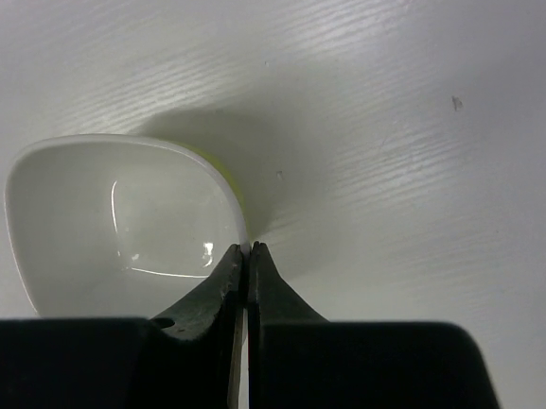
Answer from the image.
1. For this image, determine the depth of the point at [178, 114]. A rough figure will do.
19 centimeters.
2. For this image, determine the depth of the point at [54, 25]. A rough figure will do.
18 centimeters.
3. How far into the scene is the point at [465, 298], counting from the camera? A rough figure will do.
22 centimeters.
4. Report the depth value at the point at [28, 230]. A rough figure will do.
21 centimeters.
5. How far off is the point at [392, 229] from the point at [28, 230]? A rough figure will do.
21 centimeters.
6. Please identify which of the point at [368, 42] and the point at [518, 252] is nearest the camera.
The point at [368, 42].
